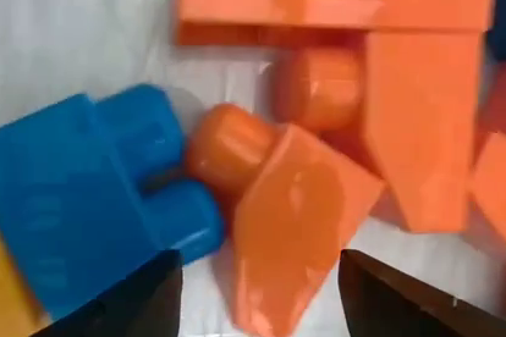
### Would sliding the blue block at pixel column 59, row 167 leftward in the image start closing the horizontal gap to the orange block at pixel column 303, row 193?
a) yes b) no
b

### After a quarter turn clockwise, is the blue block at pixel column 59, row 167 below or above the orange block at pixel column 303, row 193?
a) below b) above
b

